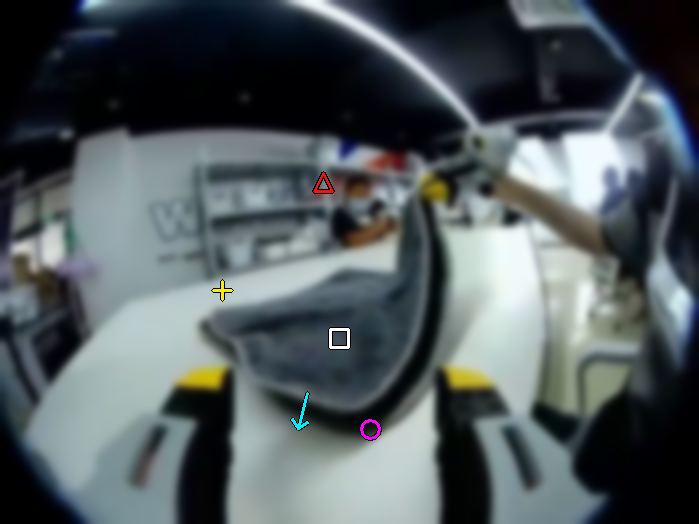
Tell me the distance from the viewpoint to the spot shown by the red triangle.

310 centimeters.

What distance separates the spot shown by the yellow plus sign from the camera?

71 centimeters.

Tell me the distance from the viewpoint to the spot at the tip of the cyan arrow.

13 centimeters.

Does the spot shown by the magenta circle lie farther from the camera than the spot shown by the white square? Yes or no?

No.

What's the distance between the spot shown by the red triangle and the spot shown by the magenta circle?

325 centimeters.

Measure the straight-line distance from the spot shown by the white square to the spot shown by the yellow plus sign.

64 centimeters.

